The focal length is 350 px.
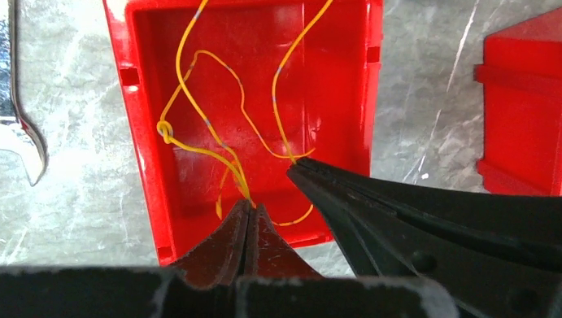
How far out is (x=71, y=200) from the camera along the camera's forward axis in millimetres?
230

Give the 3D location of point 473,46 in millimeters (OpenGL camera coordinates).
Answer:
(151, 88, -282)

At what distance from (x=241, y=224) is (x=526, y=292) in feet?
0.288

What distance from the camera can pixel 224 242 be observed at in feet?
0.312

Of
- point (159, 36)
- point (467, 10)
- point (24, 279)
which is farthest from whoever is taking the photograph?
point (467, 10)

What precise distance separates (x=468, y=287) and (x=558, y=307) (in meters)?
0.024

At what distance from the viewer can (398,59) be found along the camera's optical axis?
265 mm

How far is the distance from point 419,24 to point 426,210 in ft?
0.564

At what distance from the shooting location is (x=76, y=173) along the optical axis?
22.4 cm

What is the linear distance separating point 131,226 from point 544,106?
0.303 m

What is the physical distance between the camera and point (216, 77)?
22.4 centimetres

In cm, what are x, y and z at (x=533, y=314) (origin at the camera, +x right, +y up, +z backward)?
(7.1, -4.4, -10.0)

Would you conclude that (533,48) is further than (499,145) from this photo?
No

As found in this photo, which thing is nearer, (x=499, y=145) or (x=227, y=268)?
(x=227, y=268)

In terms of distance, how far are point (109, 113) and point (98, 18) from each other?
0.056 meters

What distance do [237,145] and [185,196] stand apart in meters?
0.051

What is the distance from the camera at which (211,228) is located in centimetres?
23.9

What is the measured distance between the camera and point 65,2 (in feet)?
0.618

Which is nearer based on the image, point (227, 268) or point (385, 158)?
point (227, 268)

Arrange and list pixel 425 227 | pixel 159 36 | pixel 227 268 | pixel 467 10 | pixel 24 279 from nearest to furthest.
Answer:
pixel 24 279
pixel 227 268
pixel 425 227
pixel 159 36
pixel 467 10

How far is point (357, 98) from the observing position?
0.602 feet

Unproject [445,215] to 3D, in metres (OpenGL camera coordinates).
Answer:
(0.063, -0.022, -0.137)

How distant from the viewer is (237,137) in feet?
0.797
